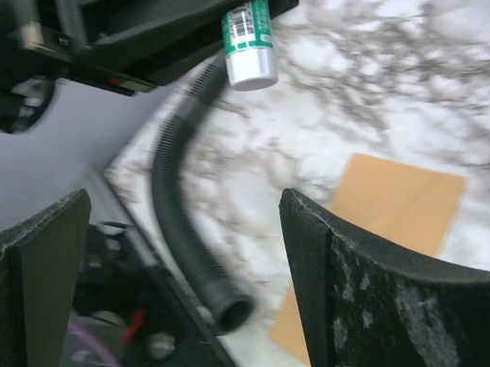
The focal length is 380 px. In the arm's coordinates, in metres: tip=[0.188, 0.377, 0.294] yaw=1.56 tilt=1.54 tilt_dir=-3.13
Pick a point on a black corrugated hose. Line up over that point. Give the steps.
Black corrugated hose: pixel (230, 305)
Spot straight below the gripper: (367, 330)
Offset right in the picture ≈ -0.114 m
Offset up in the picture ≈ 0.031 m
Picture right, in the arm's axes = (cos(yaw), sin(yaw)) = (cos(1.56), sin(1.56)) = (0.011, 1.000)
Picture up, in the arm's axes = (-sin(yaw), cos(yaw)) = (-1.000, 0.011)
Move = offset right × picture right + offset up × picture up = -0.114 × (0.011, 1.000) + 0.031 × (-1.000, 0.011) = (-0.032, -0.114) m
Goal = tip + move = (0.188, 0.377) + (-0.032, -0.114) = (0.156, 0.263) m
Length of the move = √((-0.032)² + (-0.114)²) = 0.118 m
Lined up before the move (within 0.02 m)? 0.118 ≥ 0.02, so no
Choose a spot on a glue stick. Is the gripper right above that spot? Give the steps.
Glue stick: pixel (247, 24)
Spot straight below the gripper: (367, 330)
Offset right in the picture ≈ 0.046 m (measured in the arm's xy plane; from this camera angle, the point appears left of the landing spot)
Offset up in the picture ≈ 0.048 m
Picture right, in the arm's axes = (cos(yaw), sin(yaw)) = (cos(1.56), sin(1.56)) = (0.011, 1.000)
Picture up, in the arm's axes = (-sin(yaw), cos(yaw)) = (-1.000, 0.011)
Move = offset right × picture right + offset up × picture up = 0.046 × (0.011, 1.000) + 0.048 × (-1.000, 0.011) = (-0.047, 0.047) m
Goal = tip + move = (0.188, 0.377) + (-0.047, 0.047) = (0.141, 0.424) m
Length of the move = √((-0.047)² + 0.047²) = 0.066 m
Lined up (within 0.02 m)? 0.066 ≥ 0.02, so no
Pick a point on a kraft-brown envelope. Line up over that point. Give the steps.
Kraft-brown envelope: pixel (403, 202)
Spot straight below the gripper: (367, 330)
Offset right in the picture ≈ 0.066 m
Offset up in the picture ≈ 0.107 m
Picture right, in the arm's axes = (cos(yaw), sin(yaw)) = (cos(1.56), sin(1.56)) = (0.011, 1.000)
Picture up, in the arm's axes = (-sin(yaw), cos(yaw)) = (-1.000, 0.011)
Move = offset right × picture right + offset up × picture up = 0.066 × (0.011, 1.000) + 0.107 × (-1.000, 0.011) = (-0.106, 0.067) m
Goal = tip + move = (0.188, 0.377) + (-0.106, 0.067) = (0.082, 0.444) m
Length of the move = √((-0.106)² + 0.067²) = 0.125 m
Lined up before the move (within 0.02 m)? 0.125 ≥ 0.02, so no
